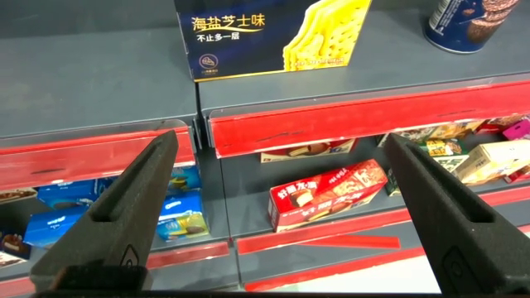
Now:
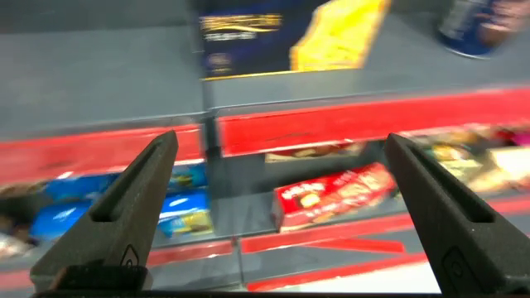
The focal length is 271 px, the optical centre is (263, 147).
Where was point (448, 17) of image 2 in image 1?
[438, 14]
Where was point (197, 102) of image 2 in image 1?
[188, 103]
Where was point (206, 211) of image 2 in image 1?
[201, 213]
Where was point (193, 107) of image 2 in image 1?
[184, 109]
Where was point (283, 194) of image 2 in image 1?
[279, 194]
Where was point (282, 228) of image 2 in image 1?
[278, 228]
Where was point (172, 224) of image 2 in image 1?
[168, 227]
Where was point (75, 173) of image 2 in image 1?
[66, 179]
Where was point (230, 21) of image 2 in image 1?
[218, 21]
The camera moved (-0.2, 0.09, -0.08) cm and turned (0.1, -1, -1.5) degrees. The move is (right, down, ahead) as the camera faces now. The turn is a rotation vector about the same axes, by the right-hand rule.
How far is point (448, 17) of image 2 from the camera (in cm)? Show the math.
In image 1: (438, 14)
Lens distortion: small
With the camera's turn undone = (438, 14) rotated by (-0.1, 1, 1.5) degrees = (448, 18)
Shift in y = 18 − 17 = 1 px, too small to triangulate
Estimated depth ≈ 26.6 cm
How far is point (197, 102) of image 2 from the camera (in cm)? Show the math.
In image 1: (188, 103)
Lens distortion: small
With the camera's turn undone = (188, 103) rotated by (-0.1, 1, 1.5) degrees = (194, 102)
Shift in x = 194 − 197 = -3 px, too small to triangulate
Estimated depth ≈ 22.3 cm
